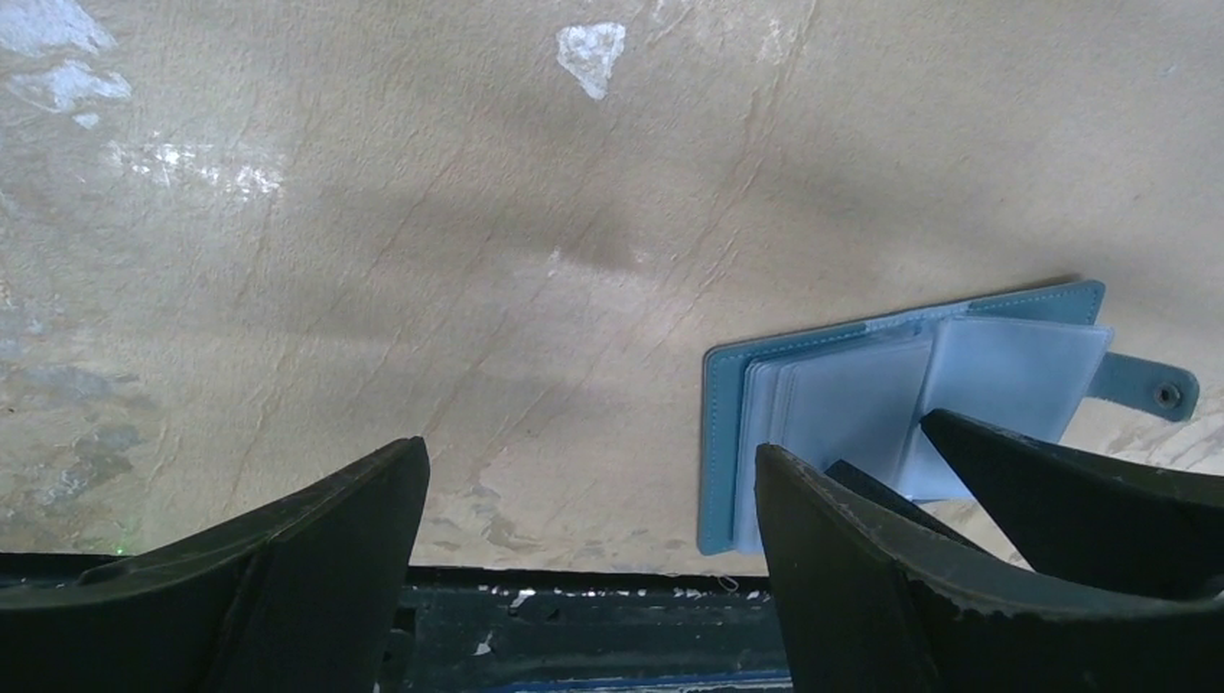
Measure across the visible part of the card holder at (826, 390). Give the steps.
Real size ~ 17.4 cm
Edges: (702, 456), (1173, 367)
Apparent size = sqrt((1173 - 702)**2 + (456 - 367)**2) = 479 px
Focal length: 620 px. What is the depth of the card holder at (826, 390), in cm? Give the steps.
Distance = focal length * real size / apparent size = 620 * 17.4 / 479 = 22.5 cm
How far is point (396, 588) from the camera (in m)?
0.126
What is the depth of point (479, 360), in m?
0.185
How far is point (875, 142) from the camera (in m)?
0.182
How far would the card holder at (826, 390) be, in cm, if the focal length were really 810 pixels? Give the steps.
Distance = focal length * real size / apparent size = 810 * 17.4 / 479 = 29.4 cm
